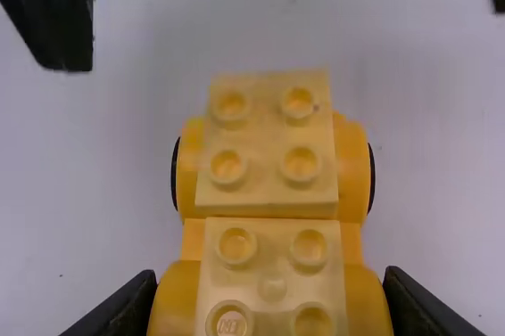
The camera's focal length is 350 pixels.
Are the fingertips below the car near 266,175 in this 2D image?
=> yes
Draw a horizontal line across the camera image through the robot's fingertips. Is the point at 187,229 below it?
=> no
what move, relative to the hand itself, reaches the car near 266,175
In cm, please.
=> left by 0.1 cm / up by 3.5 cm / forward by 0.1 cm
